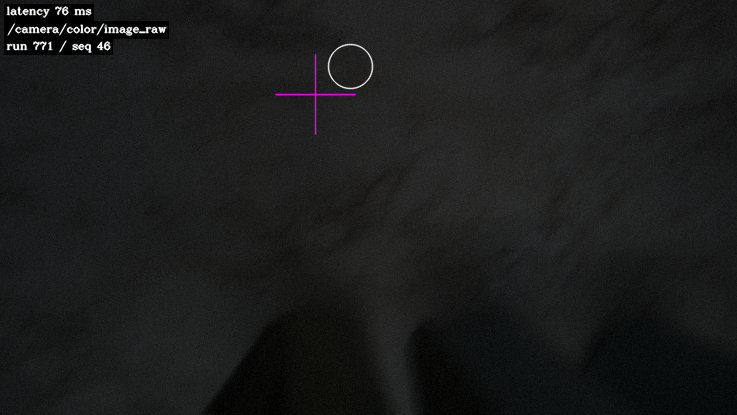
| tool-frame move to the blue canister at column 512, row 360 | Right by 7.4 cm; down by 3.7 cm; forward by 1.3 cm. |
